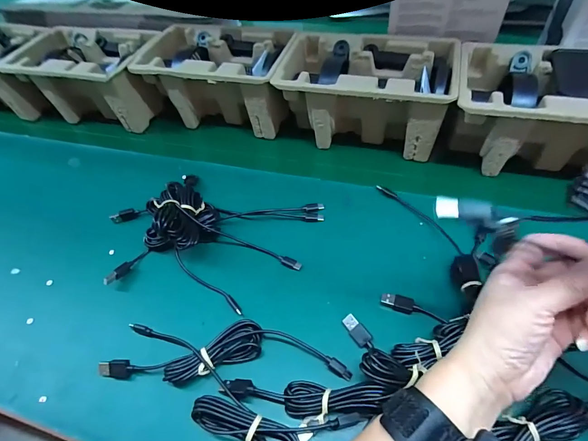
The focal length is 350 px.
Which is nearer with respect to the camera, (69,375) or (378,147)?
(69,375)

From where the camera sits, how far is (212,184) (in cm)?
47.6

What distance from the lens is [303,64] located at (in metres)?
0.522

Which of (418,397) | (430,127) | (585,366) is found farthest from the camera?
(430,127)

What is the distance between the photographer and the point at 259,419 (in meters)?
0.279

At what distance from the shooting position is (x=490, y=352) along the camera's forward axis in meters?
0.224

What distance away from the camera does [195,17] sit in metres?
0.612

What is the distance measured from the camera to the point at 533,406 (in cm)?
27.5

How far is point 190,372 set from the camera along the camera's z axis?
0.311 meters

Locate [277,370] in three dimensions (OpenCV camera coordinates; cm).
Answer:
(-1.6, 14.1, 32.4)

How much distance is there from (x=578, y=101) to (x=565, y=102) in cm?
1.2

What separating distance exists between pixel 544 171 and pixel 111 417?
0.563m

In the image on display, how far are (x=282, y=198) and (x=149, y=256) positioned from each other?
179mm

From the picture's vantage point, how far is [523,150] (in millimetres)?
455

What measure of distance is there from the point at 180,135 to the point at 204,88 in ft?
0.316

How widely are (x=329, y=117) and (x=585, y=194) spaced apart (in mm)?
329

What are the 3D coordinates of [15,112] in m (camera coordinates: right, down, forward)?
(-0.502, -0.195, 0.622)

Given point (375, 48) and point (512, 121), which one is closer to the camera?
point (512, 121)

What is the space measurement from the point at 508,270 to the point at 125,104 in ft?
1.804

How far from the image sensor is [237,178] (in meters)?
0.490

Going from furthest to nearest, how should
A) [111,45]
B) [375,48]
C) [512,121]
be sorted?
[111,45] > [375,48] > [512,121]

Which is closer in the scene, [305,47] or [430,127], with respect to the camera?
[430,127]

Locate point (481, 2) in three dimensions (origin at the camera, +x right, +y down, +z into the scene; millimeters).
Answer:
(243, -283, 448)
